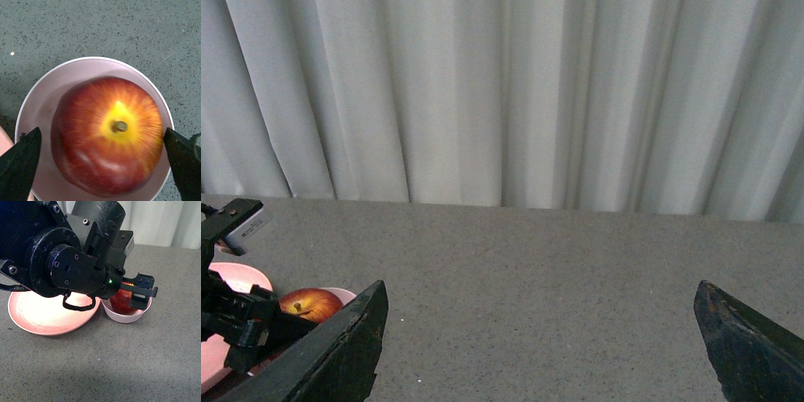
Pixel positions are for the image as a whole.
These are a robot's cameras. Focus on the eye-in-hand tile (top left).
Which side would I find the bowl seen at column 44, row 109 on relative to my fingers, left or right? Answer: left
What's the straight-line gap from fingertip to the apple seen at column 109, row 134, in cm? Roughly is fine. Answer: 1 centimeter
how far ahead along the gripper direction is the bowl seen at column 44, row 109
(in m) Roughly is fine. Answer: 0.03 meters
